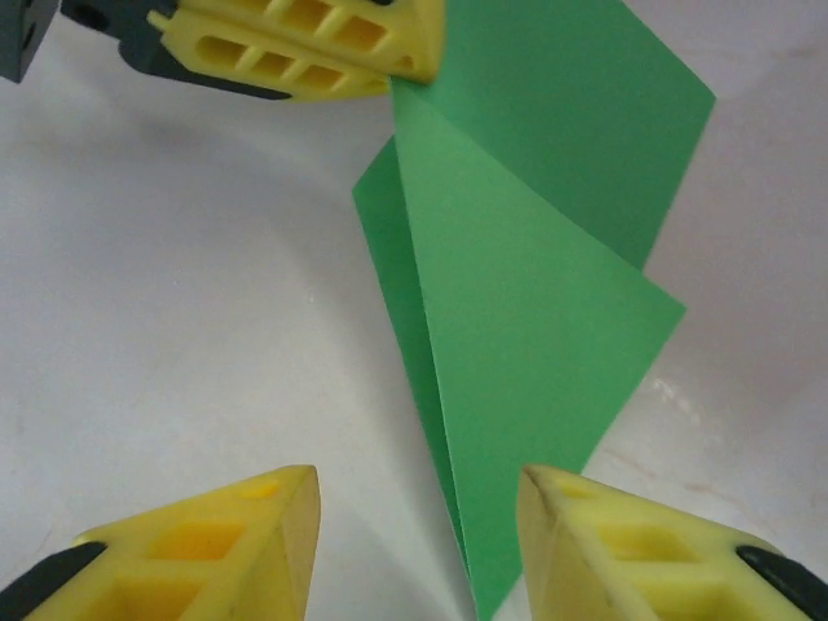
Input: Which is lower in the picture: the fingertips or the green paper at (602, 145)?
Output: the fingertips
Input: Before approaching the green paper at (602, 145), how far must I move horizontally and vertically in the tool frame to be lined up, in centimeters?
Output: right: 5.9 centimeters, up: 4.7 centimeters
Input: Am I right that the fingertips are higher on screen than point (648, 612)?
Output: yes
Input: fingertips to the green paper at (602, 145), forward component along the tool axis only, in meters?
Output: roughly 0.100 meters
